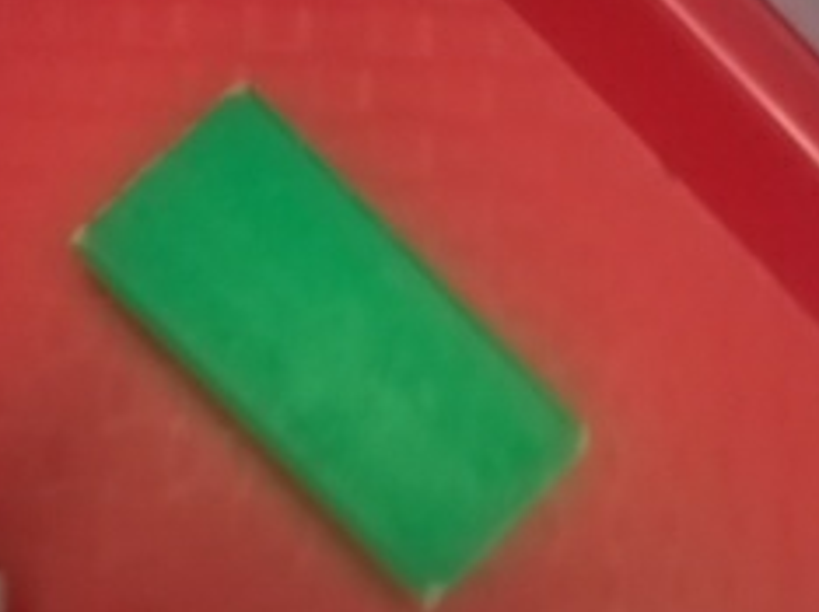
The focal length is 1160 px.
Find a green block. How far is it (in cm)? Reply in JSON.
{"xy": [330, 340], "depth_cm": 13.5}
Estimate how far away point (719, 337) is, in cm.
15.2
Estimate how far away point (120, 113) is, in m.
0.145
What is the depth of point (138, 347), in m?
0.144
